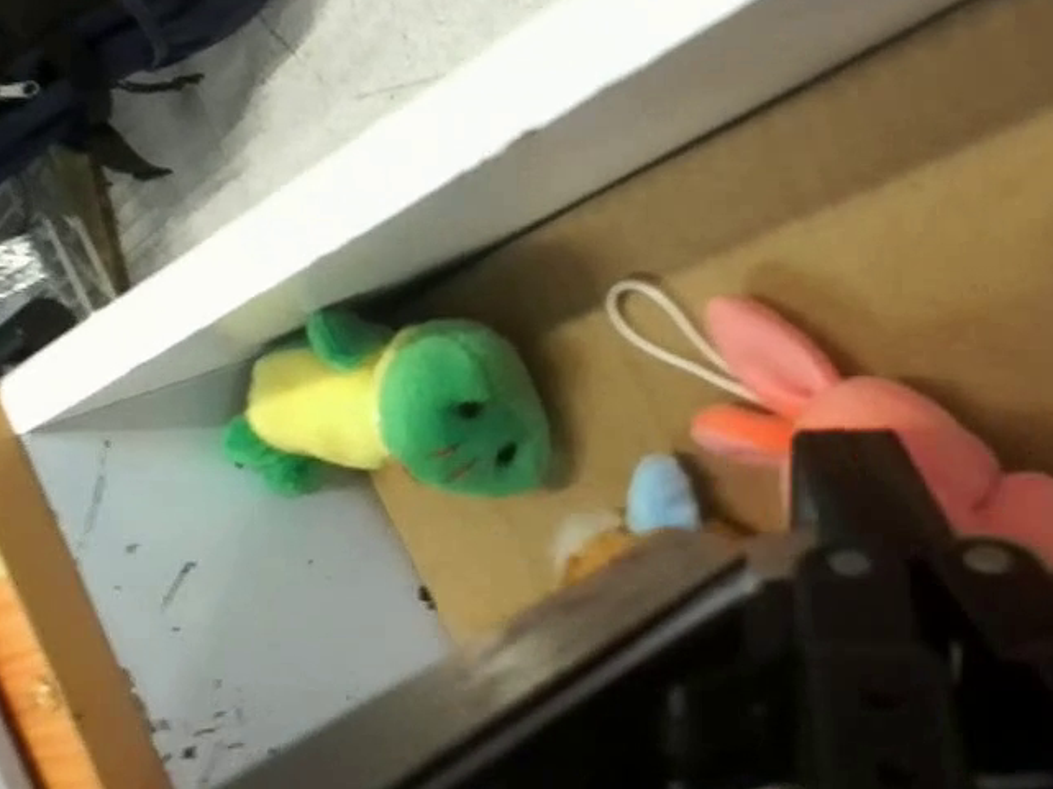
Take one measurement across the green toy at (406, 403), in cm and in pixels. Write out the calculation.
Actual size ≈ 6.5 cm
Endpoints: (248, 402), (542, 404)
Size in the image = √((542 - 248)² + (404 - 402)²) = 294 px
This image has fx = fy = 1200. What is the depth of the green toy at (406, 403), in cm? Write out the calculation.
Depth = focal length · actual size / size in the image = 1200 · 6.5 / 294 = 26.5 cm
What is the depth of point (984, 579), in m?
0.12
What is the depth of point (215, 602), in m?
0.26
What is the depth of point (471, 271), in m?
0.26
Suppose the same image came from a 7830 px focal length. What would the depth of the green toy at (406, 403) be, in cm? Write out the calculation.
Depth = focal length · actual size / size in the image = 7830 · 6.5 / 294 = 173.1 cm
